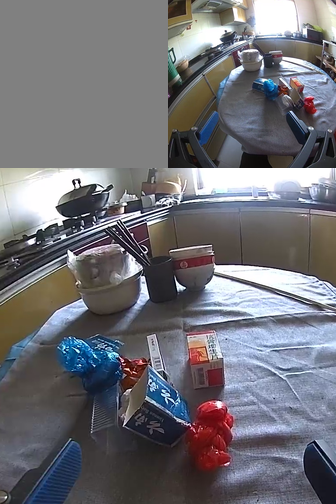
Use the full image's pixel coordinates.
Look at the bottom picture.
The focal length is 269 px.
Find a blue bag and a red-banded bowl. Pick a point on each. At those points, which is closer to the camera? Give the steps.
Blue bag: pixel (88, 362), depth ≈ 34.3 cm
Red-banded bowl: pixel (193, 268), depth ≈ 63.5 cm
Compare the depths: 34.3 < 63.5
Answer: blue bag
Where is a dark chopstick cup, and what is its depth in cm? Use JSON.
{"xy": [160, 279], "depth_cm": 63.4}
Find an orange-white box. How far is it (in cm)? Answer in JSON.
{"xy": [206, 360], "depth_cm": 37.2}
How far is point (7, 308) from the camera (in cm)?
61.9
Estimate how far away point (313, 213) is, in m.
1.27
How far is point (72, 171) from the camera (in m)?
1.31
